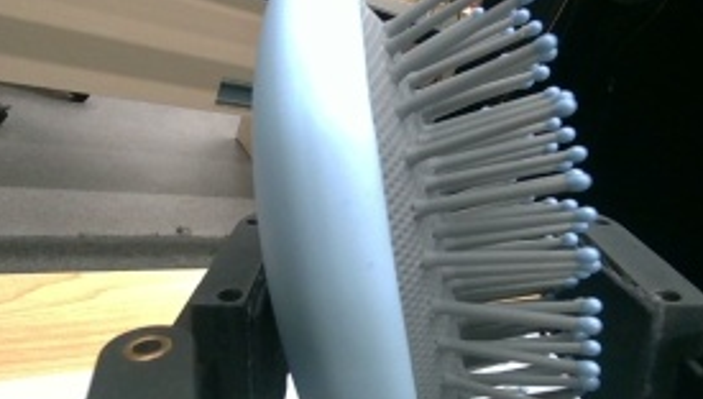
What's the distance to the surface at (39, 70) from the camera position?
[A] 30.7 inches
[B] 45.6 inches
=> B
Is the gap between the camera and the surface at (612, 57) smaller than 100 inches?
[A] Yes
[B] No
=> A
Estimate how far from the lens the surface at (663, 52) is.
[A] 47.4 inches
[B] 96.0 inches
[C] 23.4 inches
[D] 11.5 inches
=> A
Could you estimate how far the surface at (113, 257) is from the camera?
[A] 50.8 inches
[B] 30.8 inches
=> A
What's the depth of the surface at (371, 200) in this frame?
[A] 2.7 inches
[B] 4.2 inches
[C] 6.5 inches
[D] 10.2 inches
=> A
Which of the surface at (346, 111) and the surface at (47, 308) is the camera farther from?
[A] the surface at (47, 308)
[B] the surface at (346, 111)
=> A
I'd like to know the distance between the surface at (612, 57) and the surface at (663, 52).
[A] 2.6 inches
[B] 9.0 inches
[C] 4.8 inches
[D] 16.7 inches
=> C
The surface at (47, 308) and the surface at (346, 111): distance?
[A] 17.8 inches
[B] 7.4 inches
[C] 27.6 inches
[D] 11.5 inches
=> D
